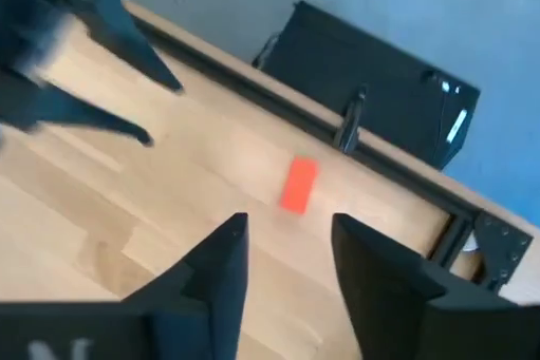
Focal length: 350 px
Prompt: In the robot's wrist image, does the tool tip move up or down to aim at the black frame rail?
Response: Down

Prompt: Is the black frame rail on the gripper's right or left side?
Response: Right

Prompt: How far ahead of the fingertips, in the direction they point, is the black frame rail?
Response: 0.220 meters

